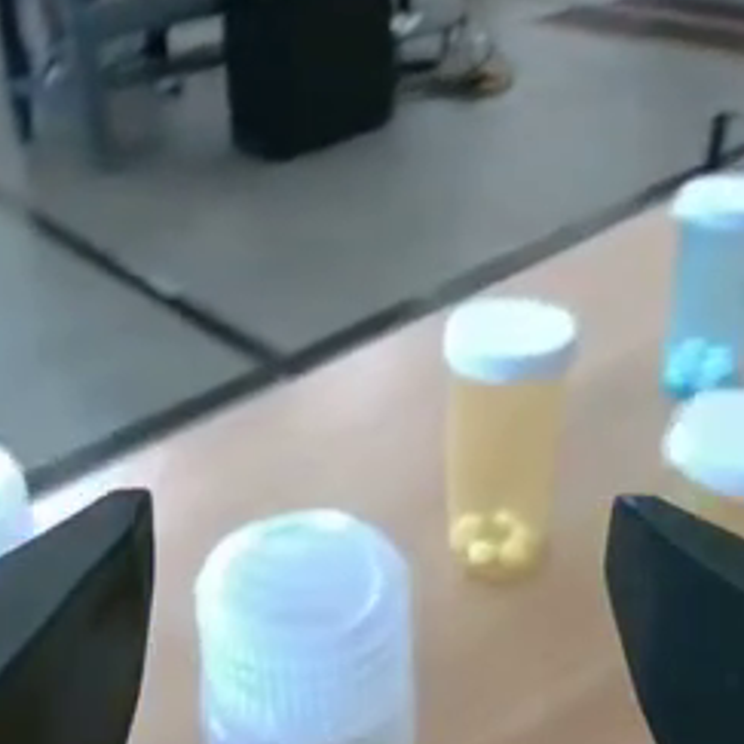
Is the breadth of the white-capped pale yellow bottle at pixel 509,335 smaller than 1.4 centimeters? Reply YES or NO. NO
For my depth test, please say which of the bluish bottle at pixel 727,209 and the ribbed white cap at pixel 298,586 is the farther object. The bluish bottle sits farther back.
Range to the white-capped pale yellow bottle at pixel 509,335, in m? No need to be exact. About 0.21 meters from the camera.
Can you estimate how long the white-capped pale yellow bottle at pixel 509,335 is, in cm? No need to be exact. I'd say 7 centimeters.
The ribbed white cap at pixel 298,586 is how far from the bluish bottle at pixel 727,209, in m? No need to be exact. Roughly 0.18 meters.
